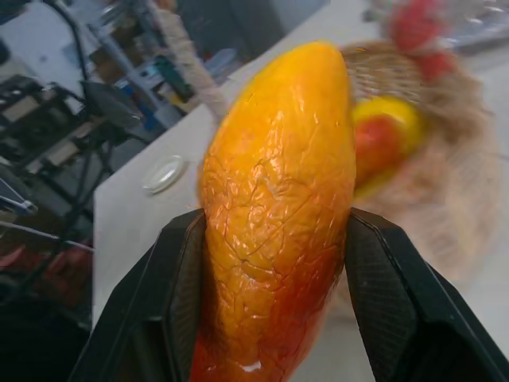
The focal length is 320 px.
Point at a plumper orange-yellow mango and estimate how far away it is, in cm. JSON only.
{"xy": [278, 183], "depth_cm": 7.6}
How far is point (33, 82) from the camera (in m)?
0.186
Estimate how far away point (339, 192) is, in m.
0.083
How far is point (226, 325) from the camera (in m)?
0.076
